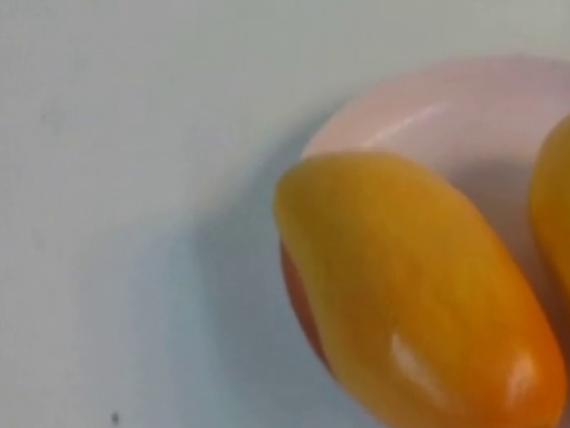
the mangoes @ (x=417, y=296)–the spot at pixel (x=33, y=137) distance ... 8 inches
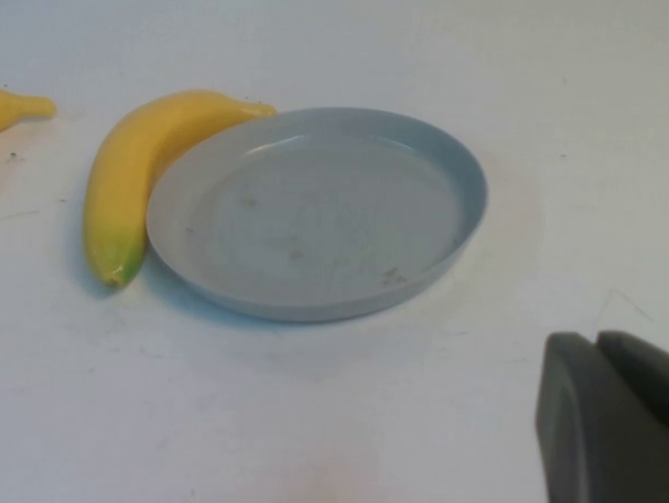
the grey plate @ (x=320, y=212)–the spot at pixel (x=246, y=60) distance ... 9 inches
